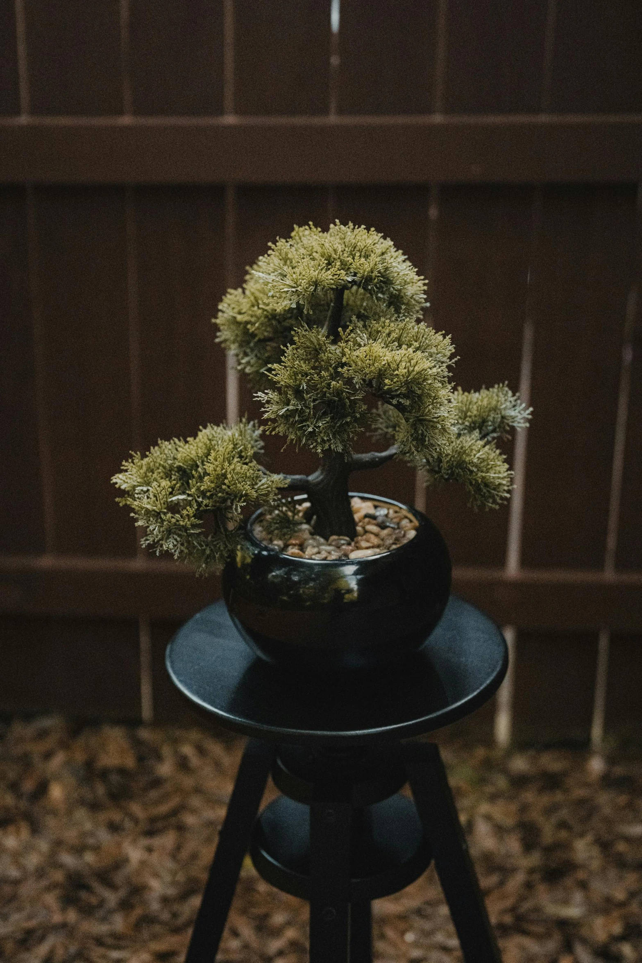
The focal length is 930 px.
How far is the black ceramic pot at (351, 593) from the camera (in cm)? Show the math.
Endpoints: (222, 583), (451, 583)
Physical span ≈ 24.1 cm
Span in pixels = 451 - 222 = 229 px
Distance from the camera = focal length * physical span / span in pixels = 930 * 24.1 / 229 = 97.9 cm
